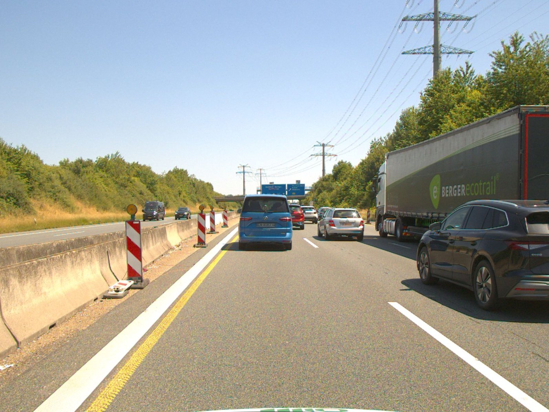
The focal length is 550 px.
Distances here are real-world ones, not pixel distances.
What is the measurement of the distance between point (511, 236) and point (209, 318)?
4339mm

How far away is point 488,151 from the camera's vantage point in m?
15.7

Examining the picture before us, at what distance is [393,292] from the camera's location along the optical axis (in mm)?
9874

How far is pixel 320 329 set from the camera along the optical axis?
6974 millimetres

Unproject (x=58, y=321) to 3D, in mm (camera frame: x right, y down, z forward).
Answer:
(-2691, 1374, 6895)

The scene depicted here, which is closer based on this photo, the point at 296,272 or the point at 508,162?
the point at 296,272

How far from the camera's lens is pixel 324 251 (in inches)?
737

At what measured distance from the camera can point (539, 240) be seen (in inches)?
293

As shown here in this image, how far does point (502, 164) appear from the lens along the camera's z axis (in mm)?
14611

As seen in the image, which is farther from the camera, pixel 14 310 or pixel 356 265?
pixel 356 265

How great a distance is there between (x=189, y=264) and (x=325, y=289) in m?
5.39

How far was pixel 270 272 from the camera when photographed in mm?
12732

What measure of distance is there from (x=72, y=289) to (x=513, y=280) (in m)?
6.20

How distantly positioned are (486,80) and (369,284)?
48996 millimetres

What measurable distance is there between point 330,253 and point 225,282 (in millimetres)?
7583

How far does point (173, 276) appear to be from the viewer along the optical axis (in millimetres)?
12029

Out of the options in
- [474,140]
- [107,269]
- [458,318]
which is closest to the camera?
[458,318]

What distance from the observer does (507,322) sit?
7.33m

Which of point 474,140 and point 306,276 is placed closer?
point 306,276

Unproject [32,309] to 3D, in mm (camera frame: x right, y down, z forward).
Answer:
(-2835, 1157, 6501)

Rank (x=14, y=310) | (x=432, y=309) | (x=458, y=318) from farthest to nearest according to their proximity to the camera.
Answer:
(x=432, y=309)
(x=458, y=318)
(x=14, y=310)

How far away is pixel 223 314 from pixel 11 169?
198 feet

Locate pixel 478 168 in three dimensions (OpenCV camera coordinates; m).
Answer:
(5.96, -1.04, 16.17)
